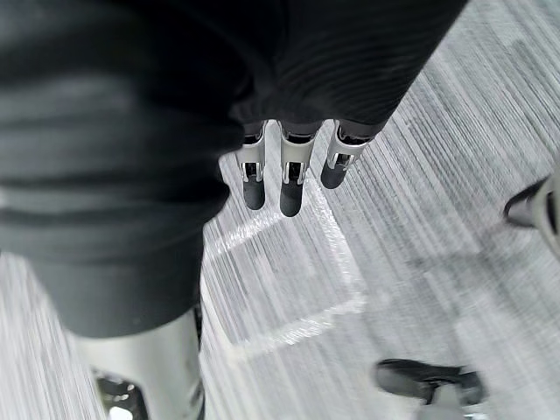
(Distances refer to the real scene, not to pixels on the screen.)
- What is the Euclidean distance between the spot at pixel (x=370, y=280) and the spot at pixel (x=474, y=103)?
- 38.4 cm
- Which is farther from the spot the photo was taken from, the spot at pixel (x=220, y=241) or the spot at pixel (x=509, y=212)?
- The spot at pixel (x=220, y=241)
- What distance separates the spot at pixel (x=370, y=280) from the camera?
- 54.1 cm
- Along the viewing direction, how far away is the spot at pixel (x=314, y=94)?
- 7.7 cm
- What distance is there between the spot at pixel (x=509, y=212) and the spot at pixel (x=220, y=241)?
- 61.0 cm
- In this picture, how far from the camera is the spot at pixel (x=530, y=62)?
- 45.0 cm
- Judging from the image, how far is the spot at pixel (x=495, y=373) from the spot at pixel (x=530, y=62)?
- 55.6 cm
